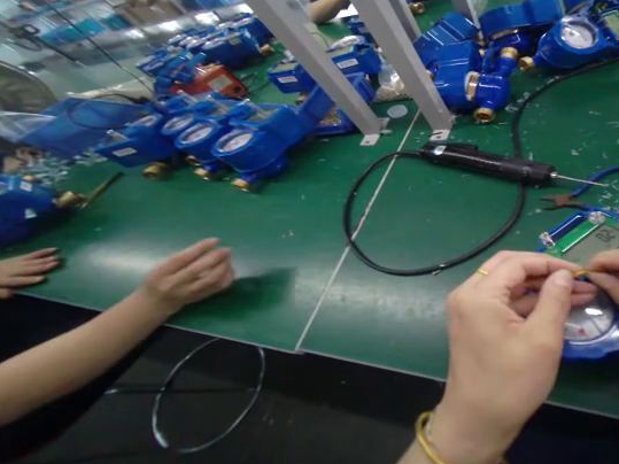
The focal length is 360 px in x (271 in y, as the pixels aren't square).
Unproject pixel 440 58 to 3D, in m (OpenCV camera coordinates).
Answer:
(0.194, -0.376, 0.510)

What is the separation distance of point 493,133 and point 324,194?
28.7cm

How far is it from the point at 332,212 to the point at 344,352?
23.0cm

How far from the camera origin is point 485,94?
449mm

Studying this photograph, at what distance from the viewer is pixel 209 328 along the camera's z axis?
1.845 feet

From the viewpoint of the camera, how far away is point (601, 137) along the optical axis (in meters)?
0.356

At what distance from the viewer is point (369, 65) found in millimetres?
646

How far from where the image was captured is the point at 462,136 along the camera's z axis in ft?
1.614

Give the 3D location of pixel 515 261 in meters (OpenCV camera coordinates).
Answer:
(0.122, 0.028, 0.206)

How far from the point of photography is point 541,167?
0.348m

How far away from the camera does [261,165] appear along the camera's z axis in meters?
0.644

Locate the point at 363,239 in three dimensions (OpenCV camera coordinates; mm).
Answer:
(69, 14, 491)

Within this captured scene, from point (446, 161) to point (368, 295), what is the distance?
241 mm

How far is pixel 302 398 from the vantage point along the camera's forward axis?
3.982 ft

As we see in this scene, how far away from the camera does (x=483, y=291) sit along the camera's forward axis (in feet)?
0.640
